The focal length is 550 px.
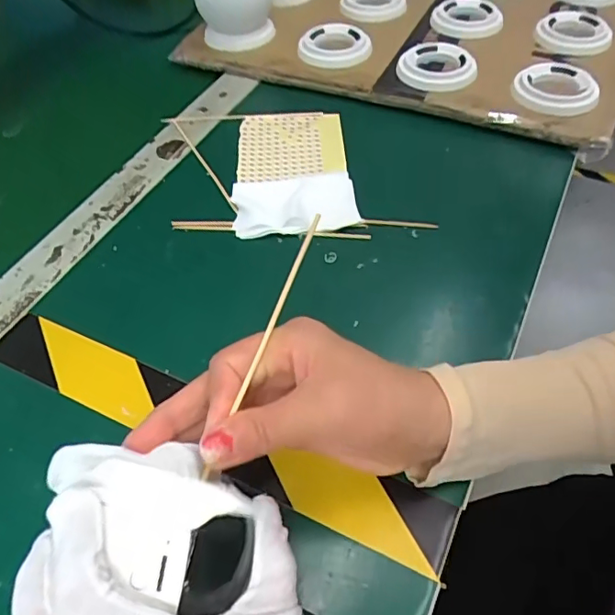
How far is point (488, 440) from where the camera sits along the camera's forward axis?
0.839ft

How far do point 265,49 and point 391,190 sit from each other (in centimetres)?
23.0

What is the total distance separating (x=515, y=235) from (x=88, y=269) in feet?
1.212

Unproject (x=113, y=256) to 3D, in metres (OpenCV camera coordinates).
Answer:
(-0.142, -0.037, 0.404)

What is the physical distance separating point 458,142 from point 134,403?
0.347 meters

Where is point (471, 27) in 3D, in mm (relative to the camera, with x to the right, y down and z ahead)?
(179, -306, 603)

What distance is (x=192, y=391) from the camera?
0.245m

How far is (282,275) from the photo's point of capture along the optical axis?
0.408 m

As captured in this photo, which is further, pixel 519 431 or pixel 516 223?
pixel 516 223

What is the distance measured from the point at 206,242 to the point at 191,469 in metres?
0.227

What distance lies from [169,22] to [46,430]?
0.484 metres

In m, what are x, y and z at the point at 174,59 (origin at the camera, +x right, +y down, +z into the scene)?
(-0.143, -0.268, 0.594)

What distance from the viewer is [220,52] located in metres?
0.589

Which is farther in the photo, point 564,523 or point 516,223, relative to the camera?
point 516,223

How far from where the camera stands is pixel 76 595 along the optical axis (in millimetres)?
179

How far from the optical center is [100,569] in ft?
0.609

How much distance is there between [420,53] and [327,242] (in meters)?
0.271

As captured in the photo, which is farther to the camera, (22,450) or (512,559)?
(512,559)

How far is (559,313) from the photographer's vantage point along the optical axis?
1706 millimetres

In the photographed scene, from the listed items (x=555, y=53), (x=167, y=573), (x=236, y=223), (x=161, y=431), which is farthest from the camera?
(x=555, y=53)

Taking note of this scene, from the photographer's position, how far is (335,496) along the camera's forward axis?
28.7cm

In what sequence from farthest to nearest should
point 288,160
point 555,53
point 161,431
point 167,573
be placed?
point 555,53, point 288,160, point 161,431, point 167,573

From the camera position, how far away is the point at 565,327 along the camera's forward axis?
5.789 ft
